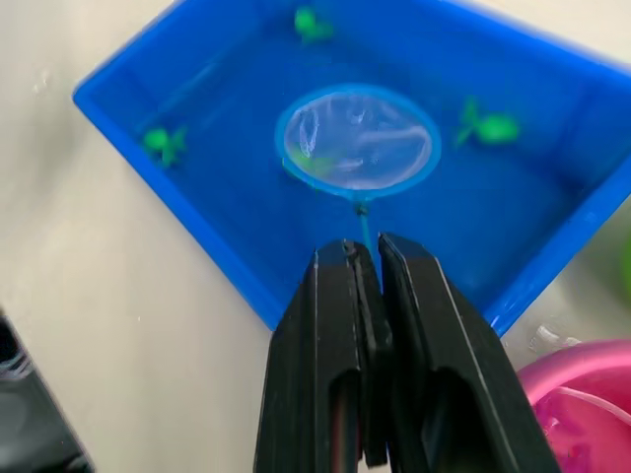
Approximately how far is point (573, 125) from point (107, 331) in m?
0.293

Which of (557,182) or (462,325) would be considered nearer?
(462,325)

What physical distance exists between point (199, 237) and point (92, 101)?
13.6 centimetres

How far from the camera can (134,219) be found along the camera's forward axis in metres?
0.273

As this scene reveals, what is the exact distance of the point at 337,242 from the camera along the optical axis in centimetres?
8.3

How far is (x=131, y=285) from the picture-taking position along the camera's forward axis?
10.00 inches

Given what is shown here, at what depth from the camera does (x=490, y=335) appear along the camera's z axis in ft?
0.199

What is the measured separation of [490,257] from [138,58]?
0.250 metres

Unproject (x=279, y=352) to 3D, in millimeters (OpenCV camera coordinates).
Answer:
(-6, 19, 62)

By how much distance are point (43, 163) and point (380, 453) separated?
37.2 cm

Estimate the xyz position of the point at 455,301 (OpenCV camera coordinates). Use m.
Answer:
(0.024, 0.011, 0.065)

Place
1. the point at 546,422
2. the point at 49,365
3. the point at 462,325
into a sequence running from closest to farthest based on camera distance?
the point at 462,325, the point at 546,422, the point at 49,365

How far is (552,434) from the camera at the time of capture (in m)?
0.162

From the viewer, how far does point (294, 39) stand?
11.49 inches

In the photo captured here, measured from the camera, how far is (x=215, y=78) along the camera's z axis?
0.945ft

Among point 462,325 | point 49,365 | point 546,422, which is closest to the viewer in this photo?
point 462,325

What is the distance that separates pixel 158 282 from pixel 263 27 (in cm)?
20.6

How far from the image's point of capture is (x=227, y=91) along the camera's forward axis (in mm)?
284

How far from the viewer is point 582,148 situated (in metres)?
0.194

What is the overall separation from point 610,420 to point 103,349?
27.0cm

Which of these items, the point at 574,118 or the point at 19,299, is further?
the point at 19,299

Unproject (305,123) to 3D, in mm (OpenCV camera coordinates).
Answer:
(-5, -57, 202)

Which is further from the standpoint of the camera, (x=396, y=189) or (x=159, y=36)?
(x=159, y=36)
